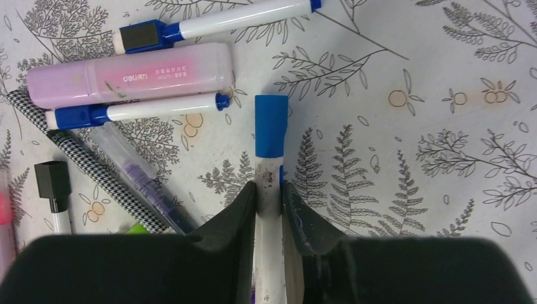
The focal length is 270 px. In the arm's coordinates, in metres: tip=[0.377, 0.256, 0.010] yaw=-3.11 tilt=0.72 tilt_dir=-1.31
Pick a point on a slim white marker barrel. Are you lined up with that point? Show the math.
Slim white marker barrel: at (268, 183)
Going straight down, the gripper lands at: (269, 188)
Gap right in the image ≈ 0.002 m
Gap up in the image ≈ 0.006 m
Image right, in the arm's axes = (cos(yaw), sin(yaw)) = (cos(-3.11), sin(-3.11)) = (-1.000, -0.032)
Image up, in the arm's axes = (-sin(yaw), cos(yaw)) = (0.032, -1.000)
Move = gap right × image right + gap up × image up = 0.002 × (-1.000, -0.032) + 0.006 × (0.032, -1.000) = (-0.002, -0.006) m
Goal = tip + move = (0.377, 0.256) + (-0.002, -0.006) = (0.375, 0.250) m
Length of the move = √((-0.002)² + (-0.006)²) = 0.006 m
Lined up (within 0.02 m)? 0.006 < 0.02, so yes
